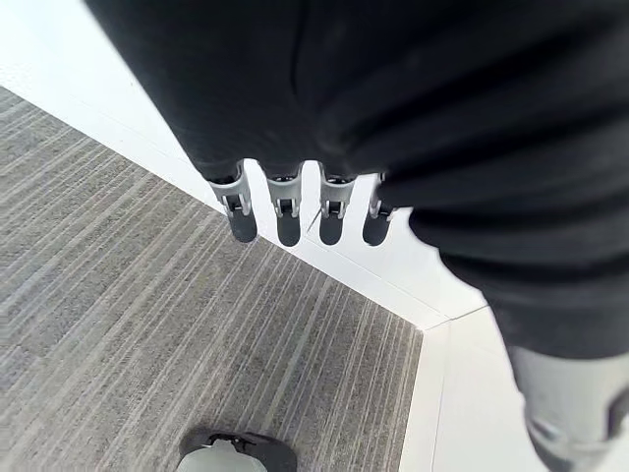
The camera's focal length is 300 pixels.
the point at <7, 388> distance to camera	16 inches
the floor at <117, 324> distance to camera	20 inches
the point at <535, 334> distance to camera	3 inches
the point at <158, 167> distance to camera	25 inches
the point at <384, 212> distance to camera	6 inches
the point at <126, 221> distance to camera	23 inches
